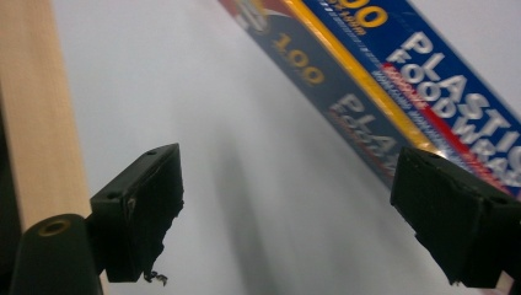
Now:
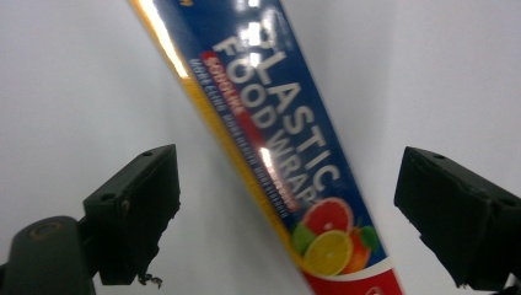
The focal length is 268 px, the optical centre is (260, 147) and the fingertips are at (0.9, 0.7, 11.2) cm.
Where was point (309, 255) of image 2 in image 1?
out of view
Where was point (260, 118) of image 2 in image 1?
[440, 109]
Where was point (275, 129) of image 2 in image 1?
[455, 117]
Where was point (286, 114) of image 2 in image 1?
[462, 103]
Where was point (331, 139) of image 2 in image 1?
[512, 120]
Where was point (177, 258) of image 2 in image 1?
out of view
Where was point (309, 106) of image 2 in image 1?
[479, 93]
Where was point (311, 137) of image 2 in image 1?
[492, 120]
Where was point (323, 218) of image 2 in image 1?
out of view
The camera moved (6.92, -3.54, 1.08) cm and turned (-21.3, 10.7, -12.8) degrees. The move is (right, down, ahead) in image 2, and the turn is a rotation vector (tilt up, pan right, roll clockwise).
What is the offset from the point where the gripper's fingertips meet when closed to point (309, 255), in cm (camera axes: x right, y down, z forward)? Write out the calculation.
In image 1: out of view, so can't triangulate
Depth by eye ≈ 14.7 cm
Right of the camera = (x - centre x) * depth / focal length = (309 - 260) * 14.7 / 268 = 2.7 cm
Down from the camera = (y - centre y) * depth / focal length = (255 - 147) * 14.7 / 268 = 5.9 cm
From the fingertips = (right, down, depth) - fingertips = (2.7, 5.9, 14.7) - (0.9, 0.7, 11.2) = (1.8, 5.2, 3.5) cm
Between the fingers? no
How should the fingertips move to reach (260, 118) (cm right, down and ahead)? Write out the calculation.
In image 1: (440, 109)
Lens distortion: small
With the camera's turn undone = (440, 109) rotated by (21.3, -10.7, 12.8) degrees = (403, 45)
Parallax in x = 403 - 260 = 143 px
Pixels from centre = 403 - 260 = 143 px
Depth = (focal length * move right - pixels from centre * move ahead) / parallax = (268 * 6.92 - 143 * 1.08) / 143 = (1854.56 - 154.44) / 143 = 1700.12 / 143 = 11.9 cm
Right of the camera = (x - centre x) * depth / focal length = (260 - 260) * 11.9 / 268 = 0.0 cm
Down from the camera = (y - centre y) * depth / focal length = (118 - 147) * 11.9 / 268 = -1.3 cm
From the fingertips = (right, down, depth) - fingertips = (0.0, -1.3, 11.9) - (0.9, 0.7, 11.2) = (-0.9, -2.0, 0.7) cm
Between the fingers? maybe
